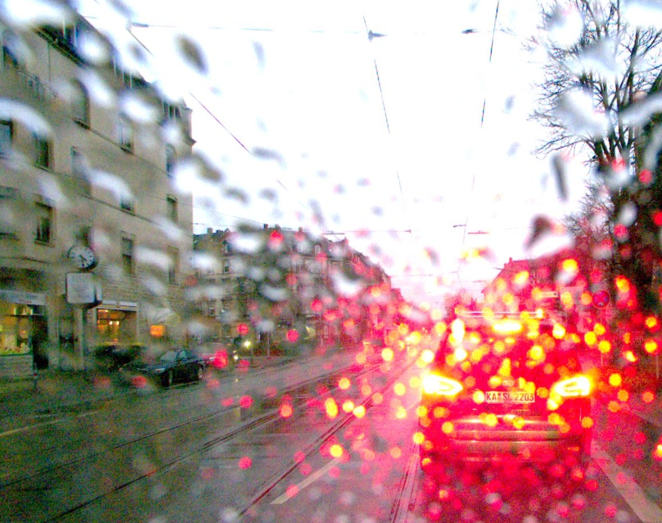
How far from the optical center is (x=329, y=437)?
8.20 metres

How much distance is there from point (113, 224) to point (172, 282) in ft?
21.1

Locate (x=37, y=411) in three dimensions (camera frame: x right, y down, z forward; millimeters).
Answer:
(-7239, 3963, 16237)

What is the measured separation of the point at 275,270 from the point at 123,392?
130ft

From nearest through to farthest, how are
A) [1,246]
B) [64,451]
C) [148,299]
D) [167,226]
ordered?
[64,451] → [1,246] → [148,299] → [167,226]

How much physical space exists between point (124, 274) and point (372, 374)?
70.1 ft

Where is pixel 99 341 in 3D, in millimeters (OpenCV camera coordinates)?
(-11540, 4400, 32666)

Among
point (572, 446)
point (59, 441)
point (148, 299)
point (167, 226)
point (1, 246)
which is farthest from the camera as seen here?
point (167, 226)

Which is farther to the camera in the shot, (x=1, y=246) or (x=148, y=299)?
(x=148, y=299)

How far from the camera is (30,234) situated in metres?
25.9

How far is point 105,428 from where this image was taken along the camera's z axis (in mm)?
11321

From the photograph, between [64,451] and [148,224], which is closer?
[64,451]

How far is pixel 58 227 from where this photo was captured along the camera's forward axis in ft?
90.3

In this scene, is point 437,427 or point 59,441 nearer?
point 437,427

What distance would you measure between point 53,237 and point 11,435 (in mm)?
17441

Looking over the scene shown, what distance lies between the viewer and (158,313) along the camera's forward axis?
36411mm

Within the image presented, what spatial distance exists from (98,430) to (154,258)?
89.2 feet

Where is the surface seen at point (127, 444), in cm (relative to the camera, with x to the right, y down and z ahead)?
(-291, 277, 903)

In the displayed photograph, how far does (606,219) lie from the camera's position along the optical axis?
1344cm

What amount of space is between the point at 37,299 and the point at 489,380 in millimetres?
25844

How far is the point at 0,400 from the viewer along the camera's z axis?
17.9 m

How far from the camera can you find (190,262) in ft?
138

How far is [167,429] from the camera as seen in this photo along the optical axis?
406 inches
